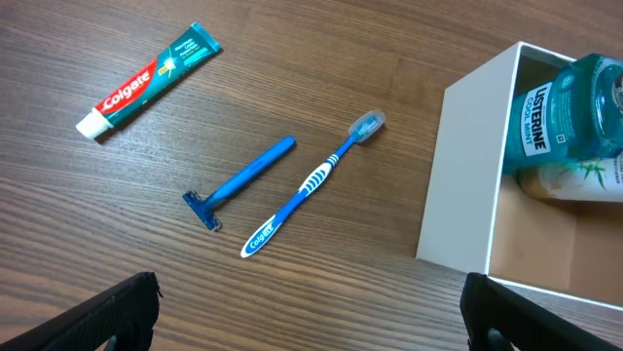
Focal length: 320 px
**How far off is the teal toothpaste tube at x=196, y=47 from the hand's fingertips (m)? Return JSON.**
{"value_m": 0.275}

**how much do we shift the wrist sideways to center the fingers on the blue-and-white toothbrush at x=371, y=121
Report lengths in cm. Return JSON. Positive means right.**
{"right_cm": 5.7}

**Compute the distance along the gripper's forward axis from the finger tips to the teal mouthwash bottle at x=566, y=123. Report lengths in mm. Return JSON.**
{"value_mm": 133}

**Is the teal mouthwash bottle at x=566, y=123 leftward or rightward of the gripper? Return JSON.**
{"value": "right"}

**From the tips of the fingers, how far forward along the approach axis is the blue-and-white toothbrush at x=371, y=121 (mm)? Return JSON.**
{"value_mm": 226}

